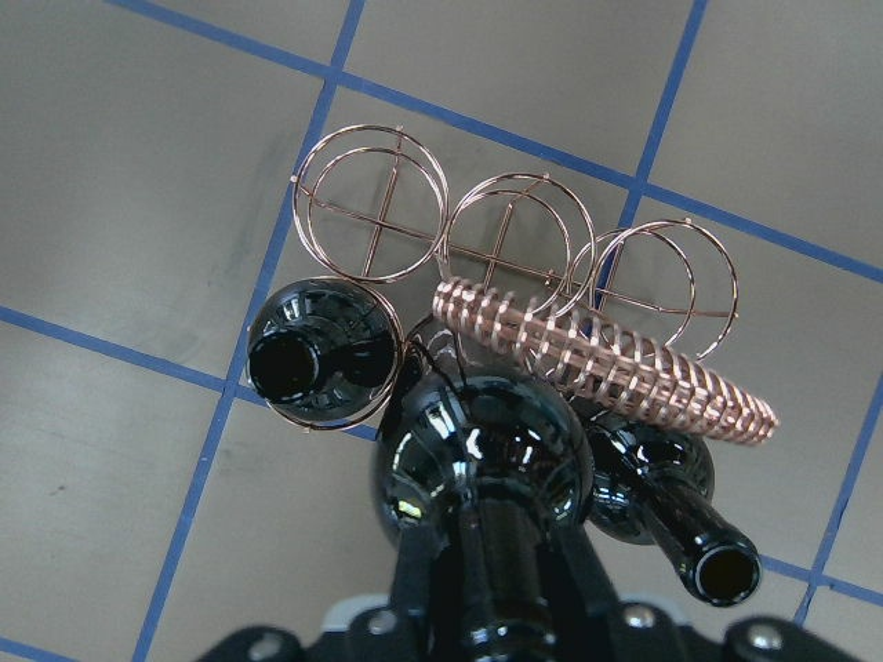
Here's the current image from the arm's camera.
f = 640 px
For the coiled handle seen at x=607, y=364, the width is 1.9 cm.
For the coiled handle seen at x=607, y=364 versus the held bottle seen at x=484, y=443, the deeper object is the held bottle.
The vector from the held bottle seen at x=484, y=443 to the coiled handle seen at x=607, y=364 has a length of 5.0 cm.
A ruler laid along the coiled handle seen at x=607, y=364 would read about 9.2 cm.
